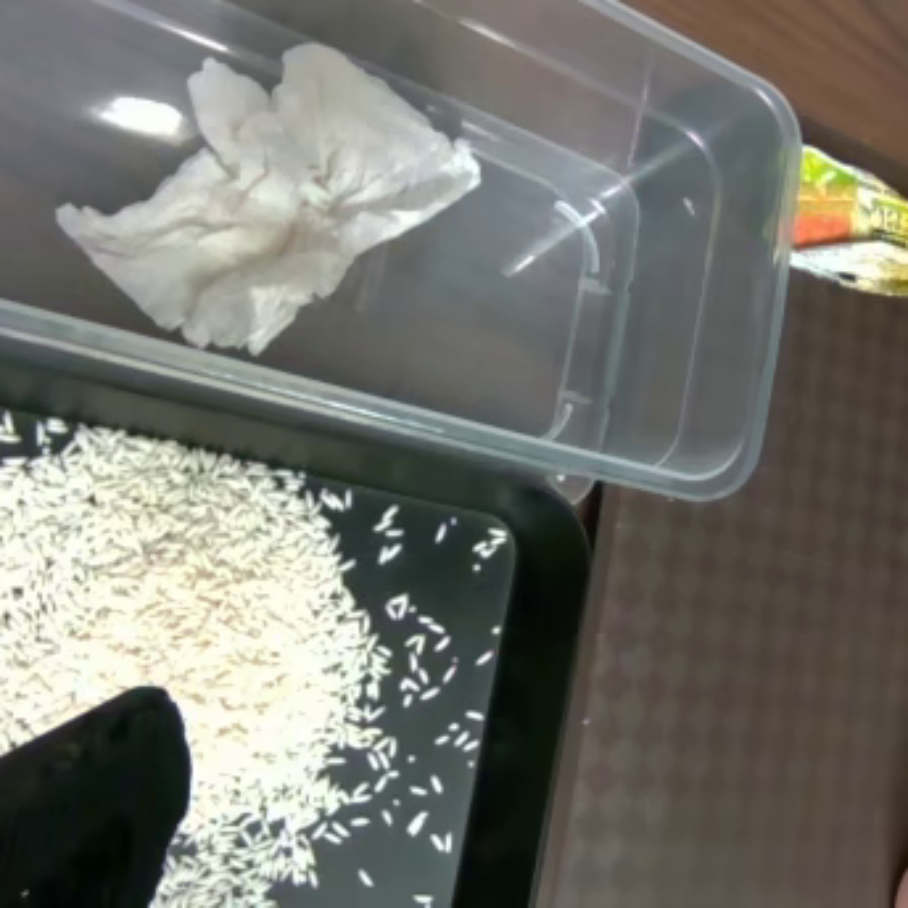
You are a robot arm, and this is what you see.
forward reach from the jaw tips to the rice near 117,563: 14.5 cm
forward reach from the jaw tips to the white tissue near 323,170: 21.0 cm
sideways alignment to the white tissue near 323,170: 8.2 cm left
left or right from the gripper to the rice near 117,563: left
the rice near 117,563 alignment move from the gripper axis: 14.2 cm left; 7.7 cm down
